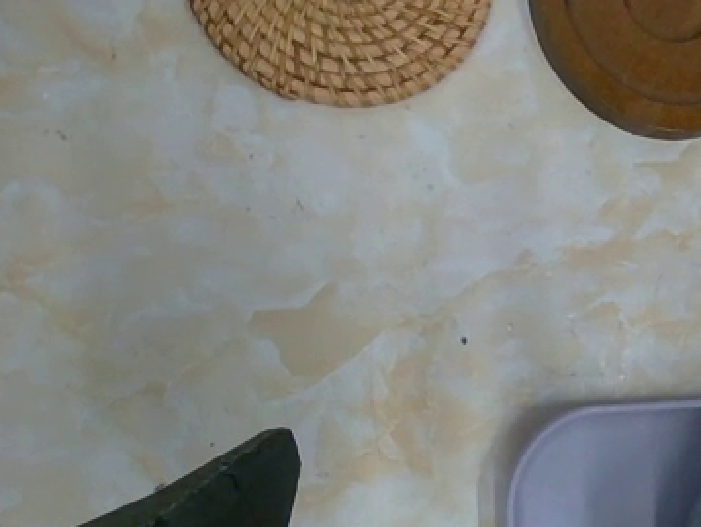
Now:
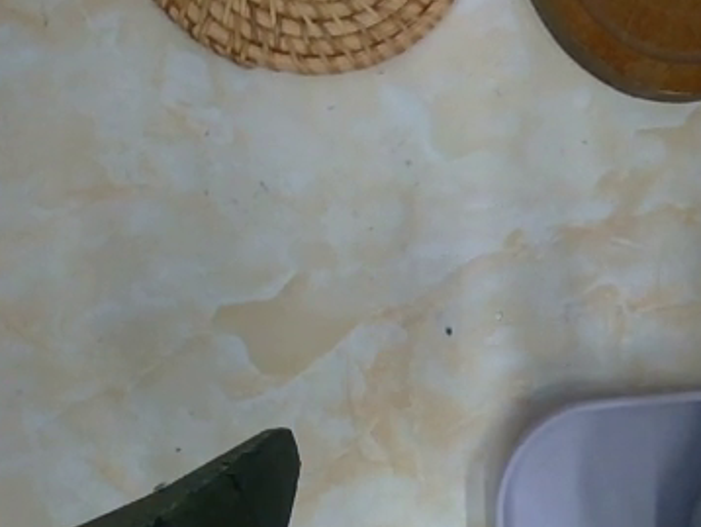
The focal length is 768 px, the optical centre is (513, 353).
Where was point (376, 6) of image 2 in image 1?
[406, 49]
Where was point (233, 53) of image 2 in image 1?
[278, 86]
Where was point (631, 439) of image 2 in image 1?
[631, 445]
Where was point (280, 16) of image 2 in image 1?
[321, 55]
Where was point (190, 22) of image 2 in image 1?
[241, 58]
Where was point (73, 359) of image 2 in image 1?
[120, 357]
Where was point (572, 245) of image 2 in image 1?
[577, 265]
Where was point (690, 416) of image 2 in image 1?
[686, 423]
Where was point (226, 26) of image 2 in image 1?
[272, 62]
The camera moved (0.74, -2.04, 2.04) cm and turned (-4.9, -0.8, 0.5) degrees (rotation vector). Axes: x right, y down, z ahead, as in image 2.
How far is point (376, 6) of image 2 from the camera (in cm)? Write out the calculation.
Match in image 1: (406, 49)
Lens distortion: small
With the camera's turn undone = (406, 49) rotated by (4.9, 0.8, -0.5) degrees = (410, -28)
Parallax in x = 410 - 376 = 34 px
Pixels from centre = 410 - 513 = -103 px
Depth = (focal length * move right - pixels from centre * move ahead) / parallax = (768 * 0.74 - (-103) * 2.04) / 34 = (568.32 - (-210.12)) / 34 = 778.44 / 34 = 22.9 cm
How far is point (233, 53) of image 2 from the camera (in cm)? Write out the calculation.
Match in image 1: (278, 86)
Lens distortion: small
With the camera's turn undone = (278, 86) rotated by (4.9, 0.8, -0.5) degrees = (279, 13)
Parallax in x = 279 - 233 = 46 px
Pixels from centre = 279 - 513 = -234 px
Depth = (focal length * move right - pixels from centre * move ahead) / parallax = (768 * 0.74 - (-234) * 2.04) / 46 = (568.32 - (-477.36)) / 46 = 1045.68 / 46 = 22.7 cm
